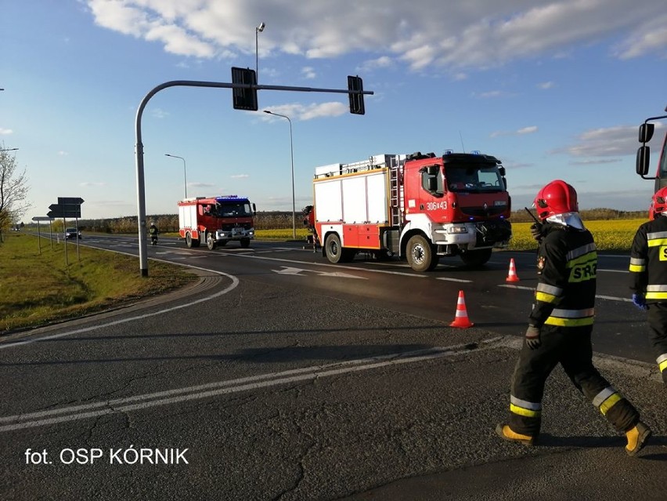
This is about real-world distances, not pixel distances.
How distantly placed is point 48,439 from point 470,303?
22.8ft

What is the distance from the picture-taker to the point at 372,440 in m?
3.72

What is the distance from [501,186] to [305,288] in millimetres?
6198

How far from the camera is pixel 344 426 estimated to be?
3977 mm

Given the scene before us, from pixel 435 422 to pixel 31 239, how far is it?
3135 inches

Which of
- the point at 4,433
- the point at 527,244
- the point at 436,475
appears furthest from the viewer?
the point at 527,244

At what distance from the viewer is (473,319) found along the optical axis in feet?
25.5

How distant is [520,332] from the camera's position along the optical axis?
22.3 ft

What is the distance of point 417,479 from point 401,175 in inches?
483

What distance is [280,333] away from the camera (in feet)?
23.3

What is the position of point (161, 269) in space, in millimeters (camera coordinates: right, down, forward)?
(-5446, 595, 16812)

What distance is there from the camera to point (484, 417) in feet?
13.3

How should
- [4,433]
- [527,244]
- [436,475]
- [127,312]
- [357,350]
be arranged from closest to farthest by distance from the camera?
[436,475] < [4,433] < [357,350] < [127,312] < [527,244]

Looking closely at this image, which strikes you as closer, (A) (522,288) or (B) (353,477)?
(B) (353,477)

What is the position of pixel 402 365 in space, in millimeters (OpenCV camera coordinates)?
(713, 1185, 5461)

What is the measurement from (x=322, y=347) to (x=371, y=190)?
10064 millimetres

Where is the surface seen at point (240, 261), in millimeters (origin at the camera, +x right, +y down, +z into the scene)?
(-3473, 410, 19859)

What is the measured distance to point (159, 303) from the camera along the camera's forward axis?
10.0 m

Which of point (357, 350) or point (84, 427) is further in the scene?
point (357, 350)

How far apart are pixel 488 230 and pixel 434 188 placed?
1.78 metres

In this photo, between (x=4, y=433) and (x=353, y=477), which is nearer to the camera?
(x=353, y=477)

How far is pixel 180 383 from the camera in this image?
16.7ft

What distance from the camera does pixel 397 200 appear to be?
14945mm
